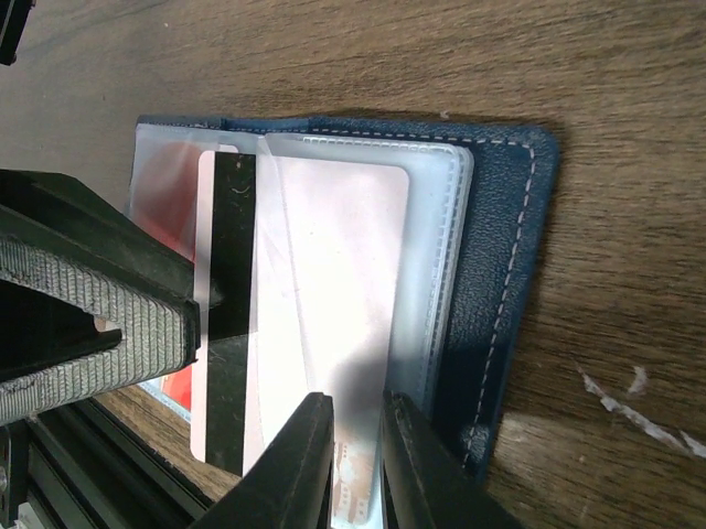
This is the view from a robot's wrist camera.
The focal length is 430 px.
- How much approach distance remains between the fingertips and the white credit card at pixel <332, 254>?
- 0.8 in
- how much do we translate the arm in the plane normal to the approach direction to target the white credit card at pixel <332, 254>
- 0.2 in left, 1.2 in up
